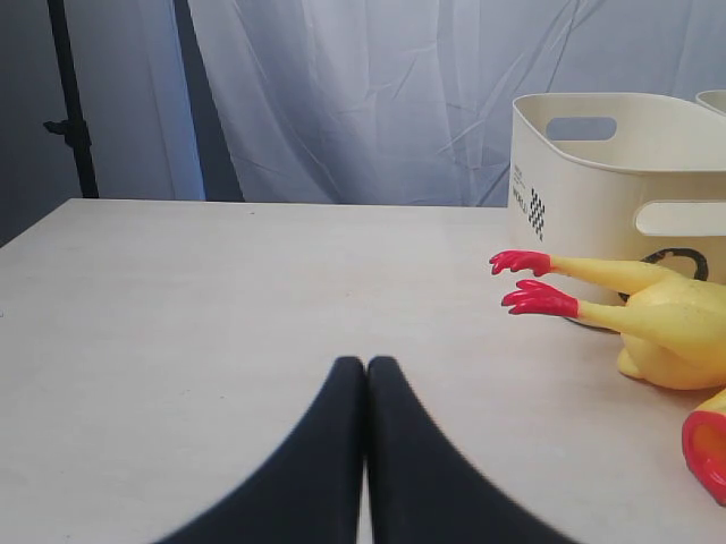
(1) With x set to the small rubber chicken at pixel [669, 323]'s center column, would img[:, x:] contain the red feet at pixel [535, 297]'s center?
[a] yes
[b] no
Solution: b
(2) Assuming grippers parked at each side edge of the image and the closer one picks things up, will the left gripper pick up the red feet at pixel [535, 297]?
[a] no
[b] yes
Solution: a
